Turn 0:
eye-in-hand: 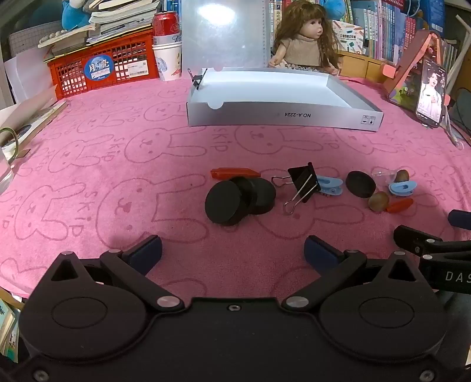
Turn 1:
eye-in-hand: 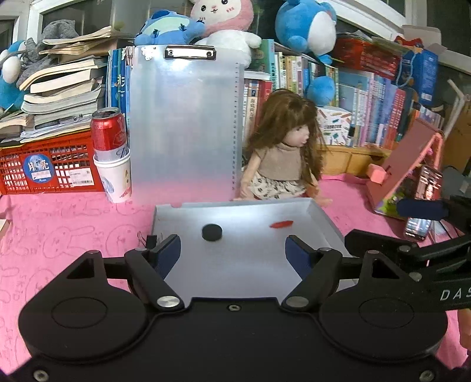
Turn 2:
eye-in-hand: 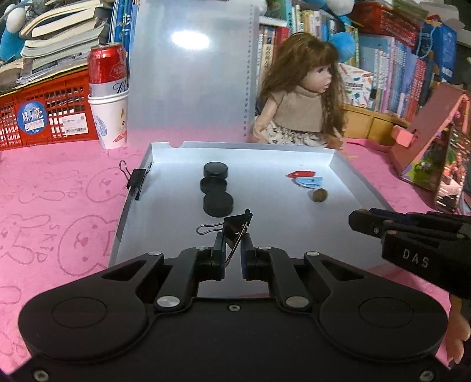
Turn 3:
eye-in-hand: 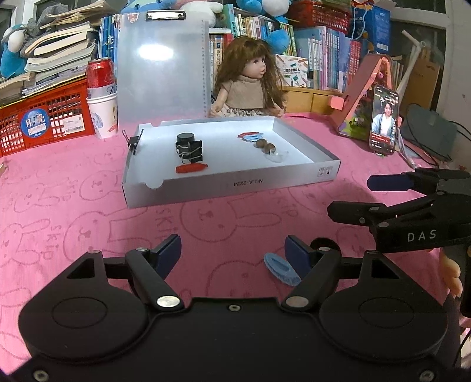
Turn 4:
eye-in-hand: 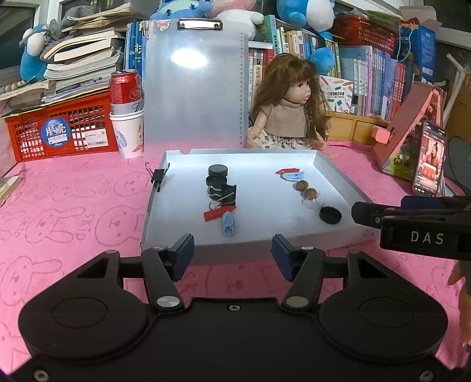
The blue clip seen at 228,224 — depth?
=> about 10 inches
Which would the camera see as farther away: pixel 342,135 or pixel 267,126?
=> pixel 342,135
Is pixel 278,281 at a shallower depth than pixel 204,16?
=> yes
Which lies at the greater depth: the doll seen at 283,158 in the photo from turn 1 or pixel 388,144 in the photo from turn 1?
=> pixel 388,144 in the photo from turn 1
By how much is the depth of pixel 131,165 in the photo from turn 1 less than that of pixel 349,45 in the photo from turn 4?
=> 5 inches
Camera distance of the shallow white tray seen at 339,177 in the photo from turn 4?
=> about 14 inches
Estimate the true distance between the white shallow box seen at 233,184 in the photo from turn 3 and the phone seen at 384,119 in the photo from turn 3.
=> about 17 inches
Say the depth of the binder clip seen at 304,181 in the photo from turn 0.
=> about 7 inches
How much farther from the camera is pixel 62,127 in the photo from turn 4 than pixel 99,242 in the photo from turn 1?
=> 4 inches
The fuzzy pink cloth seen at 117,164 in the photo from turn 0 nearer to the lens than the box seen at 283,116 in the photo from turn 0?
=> yes
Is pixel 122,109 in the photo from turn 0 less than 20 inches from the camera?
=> yes
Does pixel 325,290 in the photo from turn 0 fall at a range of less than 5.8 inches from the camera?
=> yes
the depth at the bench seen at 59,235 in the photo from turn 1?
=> about 12 inches
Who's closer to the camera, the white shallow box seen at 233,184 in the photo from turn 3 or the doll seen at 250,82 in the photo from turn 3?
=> the white shallow box
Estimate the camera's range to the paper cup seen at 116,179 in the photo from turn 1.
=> about 15 inches
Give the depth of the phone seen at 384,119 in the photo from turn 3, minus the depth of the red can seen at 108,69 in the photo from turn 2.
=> 6 inches
